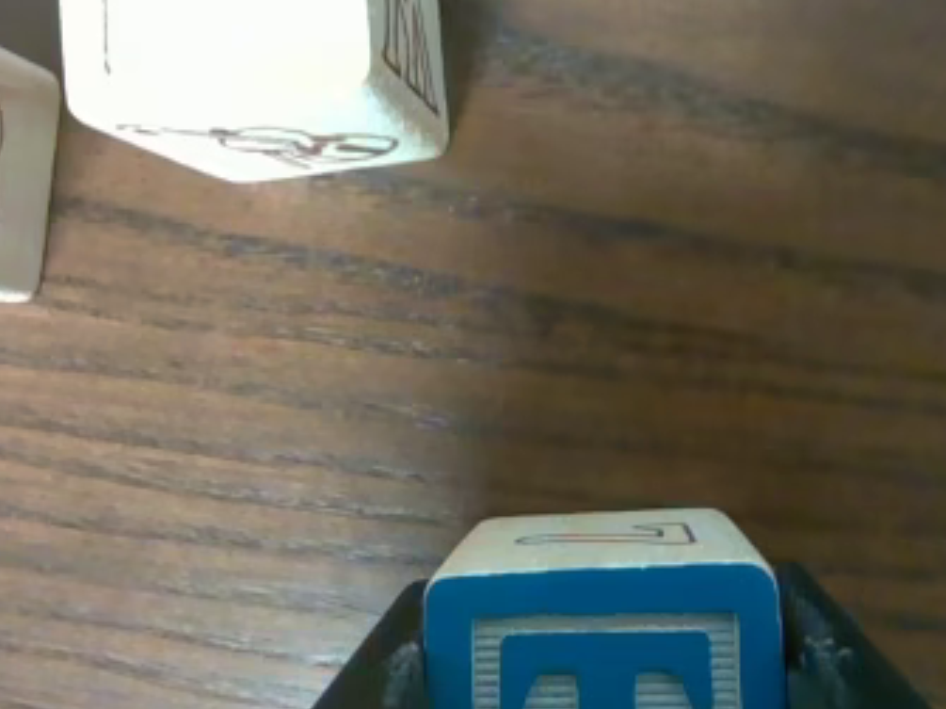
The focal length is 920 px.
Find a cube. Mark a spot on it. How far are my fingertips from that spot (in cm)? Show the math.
Where the fingertips would meet: at (581, 657), depth: about 9.5 cm
Cube: at (602, 611), depth: about 7.7 cm
Ahead = object depth - fingertip depth = 7.7 - 9.5 = -1.8 cm
Right of the fingertips: about 0.2 cm
Down from the fingertips: about -1.1 cm
Straight-line distance = sqrt(ahead^2 + right^2 + down^2) = sqrt((-1.8)^2 + 0.2^2 + (-1.1)^2) = 2.1 cm
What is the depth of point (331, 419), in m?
0.11
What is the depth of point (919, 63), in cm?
10.8
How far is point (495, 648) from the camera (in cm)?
7.7
